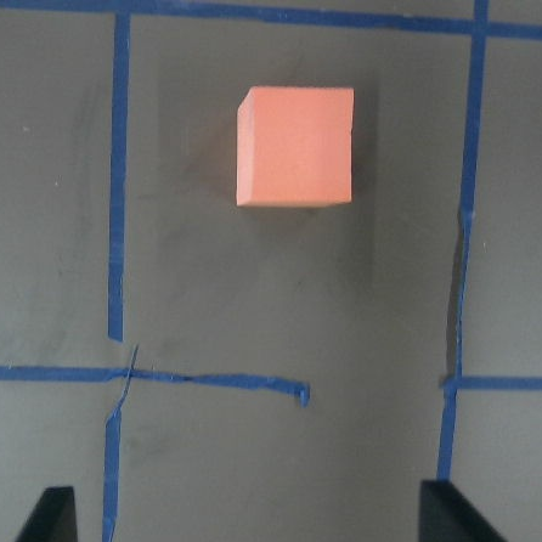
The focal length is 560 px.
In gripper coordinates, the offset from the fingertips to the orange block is 4 cm right, 13 cm up and 17 cm forward.
